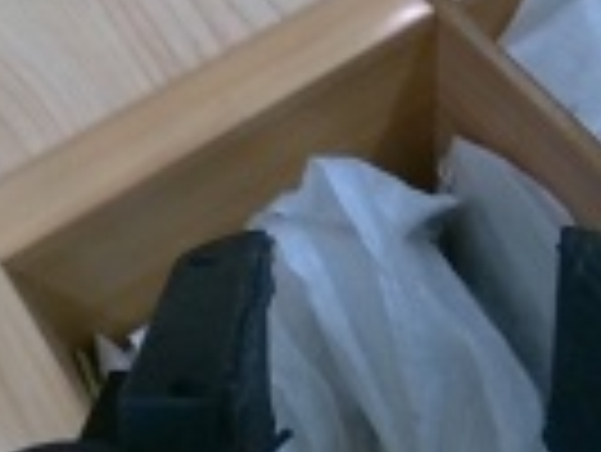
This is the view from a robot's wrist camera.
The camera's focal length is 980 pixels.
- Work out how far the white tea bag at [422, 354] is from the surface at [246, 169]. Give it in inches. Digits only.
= 1.4
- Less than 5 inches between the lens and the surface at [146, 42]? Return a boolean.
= false
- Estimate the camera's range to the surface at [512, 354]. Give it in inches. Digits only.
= 5.1
